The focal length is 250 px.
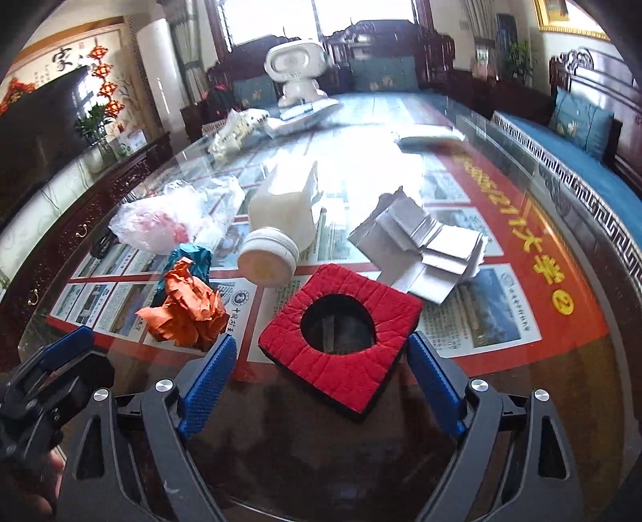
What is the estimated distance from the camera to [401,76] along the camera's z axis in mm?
1372

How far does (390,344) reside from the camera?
0.110 metres

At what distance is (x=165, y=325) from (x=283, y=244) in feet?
0.282

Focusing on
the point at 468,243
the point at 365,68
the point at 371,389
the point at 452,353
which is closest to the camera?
the point at 371,389

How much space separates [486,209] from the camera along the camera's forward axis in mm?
212

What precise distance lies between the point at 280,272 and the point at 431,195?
0.188 metres

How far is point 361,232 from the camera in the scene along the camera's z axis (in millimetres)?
172

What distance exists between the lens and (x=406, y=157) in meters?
0.318

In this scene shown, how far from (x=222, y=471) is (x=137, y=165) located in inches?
75.11

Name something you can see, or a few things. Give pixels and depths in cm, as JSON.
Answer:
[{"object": "red foam block", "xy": [341, 341], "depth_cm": 14.7}, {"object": "white plastic jar", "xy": [277, 225], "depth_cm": 16.7}]

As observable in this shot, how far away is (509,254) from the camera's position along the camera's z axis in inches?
6.55

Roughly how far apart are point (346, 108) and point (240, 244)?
661mm

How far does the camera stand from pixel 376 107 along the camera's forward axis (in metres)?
0.634

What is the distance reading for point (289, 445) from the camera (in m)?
0.106

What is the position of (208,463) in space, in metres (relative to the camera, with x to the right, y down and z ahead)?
(-0.065, 0.113, 0.099)

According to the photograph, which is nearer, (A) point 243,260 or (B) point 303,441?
(B) point 303,441

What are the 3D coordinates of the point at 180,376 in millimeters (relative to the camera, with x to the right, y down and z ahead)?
(-54, 42, 79)

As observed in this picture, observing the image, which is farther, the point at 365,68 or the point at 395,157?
the point at 365,68
